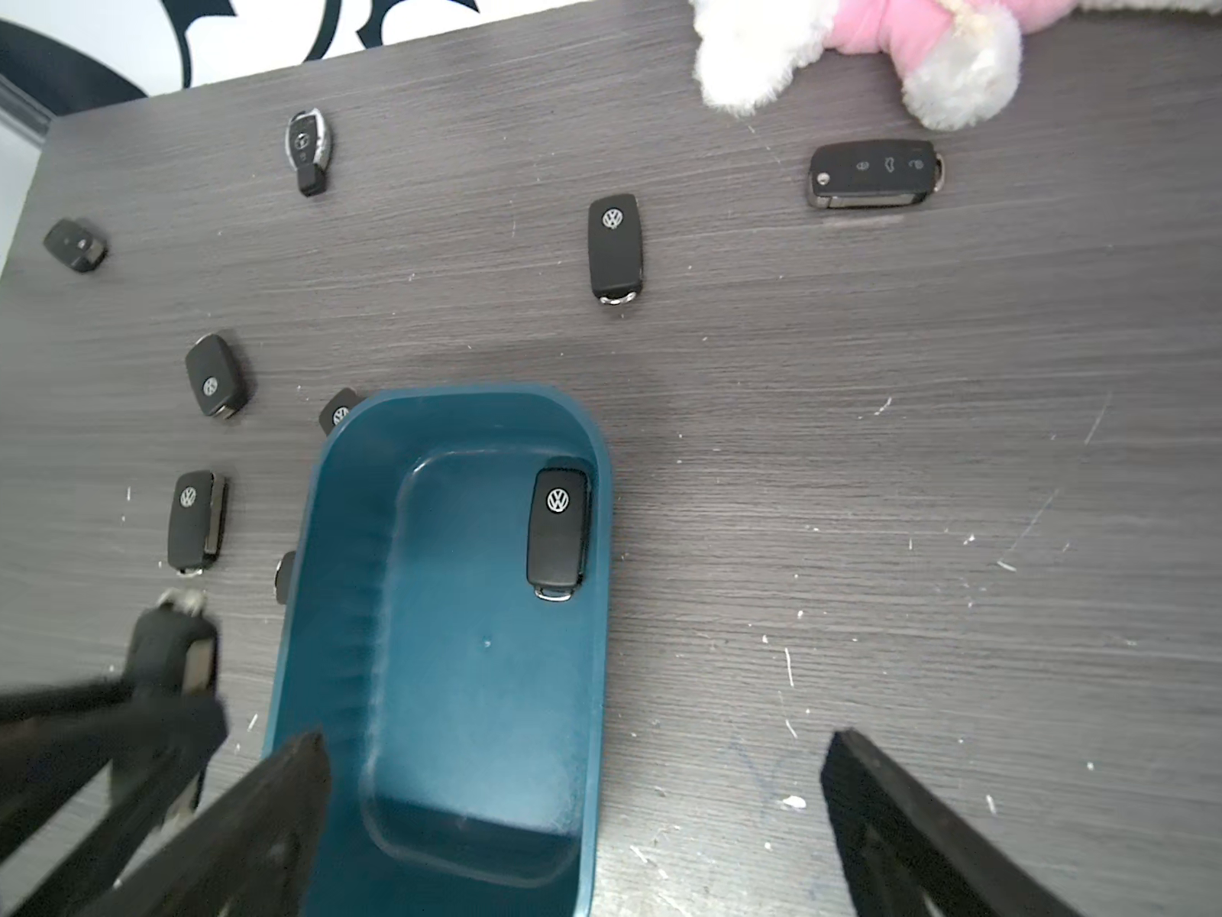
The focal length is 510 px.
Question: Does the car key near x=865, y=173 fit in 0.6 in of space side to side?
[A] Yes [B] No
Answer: B

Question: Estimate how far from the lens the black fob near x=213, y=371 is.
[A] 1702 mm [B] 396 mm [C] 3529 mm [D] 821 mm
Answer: B

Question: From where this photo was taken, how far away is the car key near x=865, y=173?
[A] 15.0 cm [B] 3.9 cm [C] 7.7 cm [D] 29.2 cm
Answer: D

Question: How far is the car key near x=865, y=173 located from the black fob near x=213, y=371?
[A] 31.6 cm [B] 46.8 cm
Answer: B

